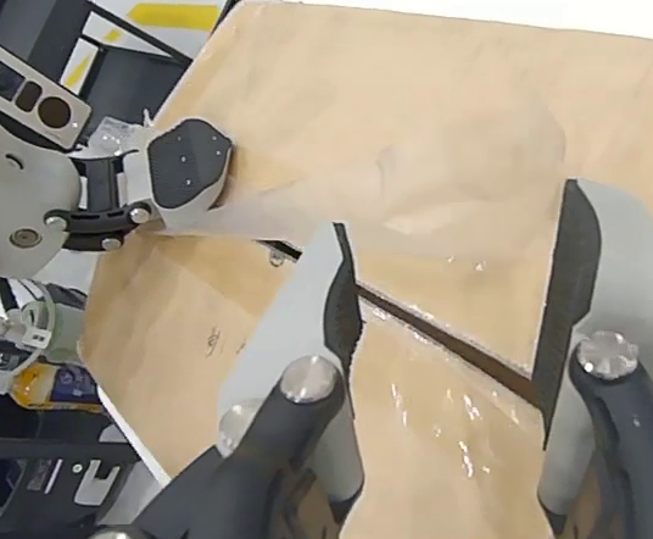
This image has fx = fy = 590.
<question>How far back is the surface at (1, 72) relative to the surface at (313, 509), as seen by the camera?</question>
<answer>Around 26.1 centimeters deeper.</answer>
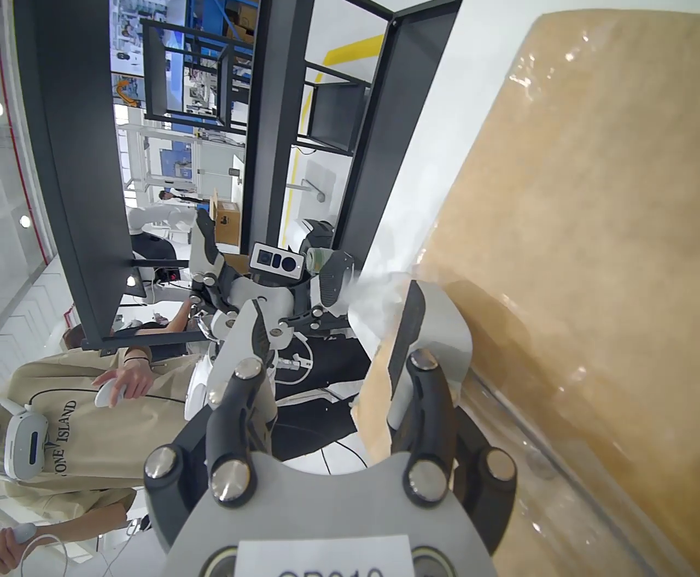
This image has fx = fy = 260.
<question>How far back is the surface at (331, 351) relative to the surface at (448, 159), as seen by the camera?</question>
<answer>Around 52.2 centimeters deeper.</answer>
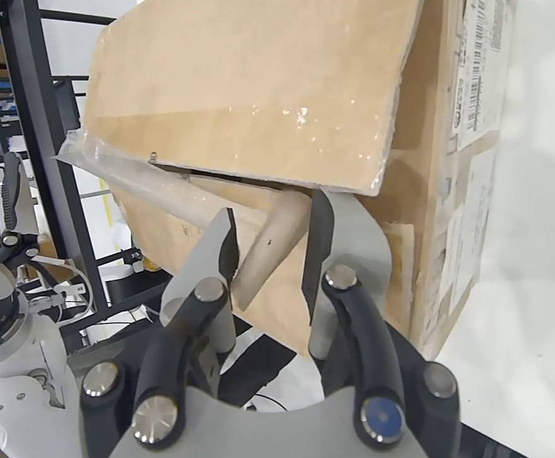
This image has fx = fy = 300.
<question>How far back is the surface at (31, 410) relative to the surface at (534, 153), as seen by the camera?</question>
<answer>Around 8.8 centimeters deeper.</answer>
